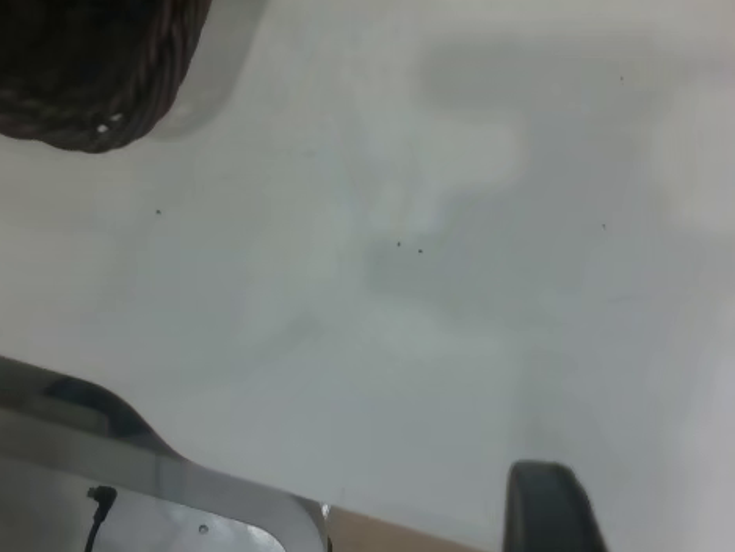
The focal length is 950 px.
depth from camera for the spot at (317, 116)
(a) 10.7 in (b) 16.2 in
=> (b) 16.2 in
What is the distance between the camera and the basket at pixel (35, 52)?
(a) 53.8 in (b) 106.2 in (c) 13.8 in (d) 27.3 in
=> (c) 13.8 in
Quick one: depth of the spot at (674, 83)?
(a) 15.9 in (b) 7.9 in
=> (a) 15.9 in
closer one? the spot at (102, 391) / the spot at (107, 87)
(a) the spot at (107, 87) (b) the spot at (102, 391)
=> (a) the spot at (107, 87)
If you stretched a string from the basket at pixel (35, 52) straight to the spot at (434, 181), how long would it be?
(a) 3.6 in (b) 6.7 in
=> (b) 6.7 in
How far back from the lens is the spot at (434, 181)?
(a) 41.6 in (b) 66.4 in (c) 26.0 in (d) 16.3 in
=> (d) 16.3 in
